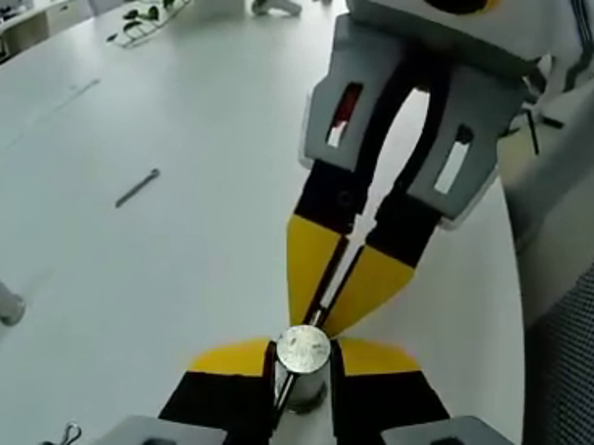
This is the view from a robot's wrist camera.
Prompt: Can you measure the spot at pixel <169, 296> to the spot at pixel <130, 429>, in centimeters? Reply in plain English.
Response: About 15.4 centimeters apart.

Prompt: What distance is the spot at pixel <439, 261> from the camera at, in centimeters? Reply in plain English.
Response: Around 22.7 centimeters.

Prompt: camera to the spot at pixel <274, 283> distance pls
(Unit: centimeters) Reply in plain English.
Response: Depth: 21.4 centimeters.

